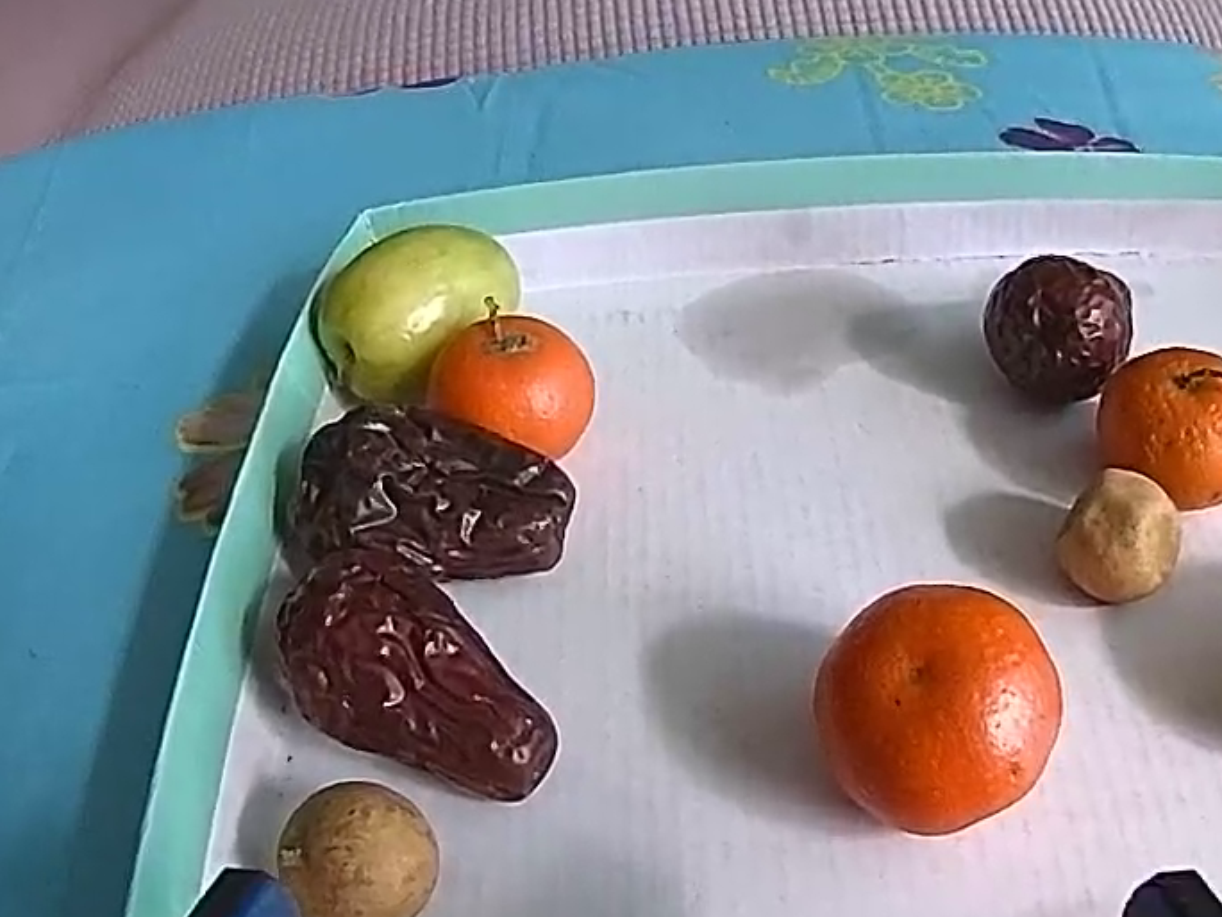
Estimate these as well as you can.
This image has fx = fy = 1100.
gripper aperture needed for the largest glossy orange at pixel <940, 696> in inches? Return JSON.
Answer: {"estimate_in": 1.5}
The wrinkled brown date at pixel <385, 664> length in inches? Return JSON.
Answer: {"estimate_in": 2.0}
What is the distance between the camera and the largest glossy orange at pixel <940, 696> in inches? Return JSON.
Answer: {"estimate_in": 6.2}
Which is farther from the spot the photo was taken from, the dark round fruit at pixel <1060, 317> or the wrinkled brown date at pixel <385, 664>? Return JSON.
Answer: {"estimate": "dark round fruit"}
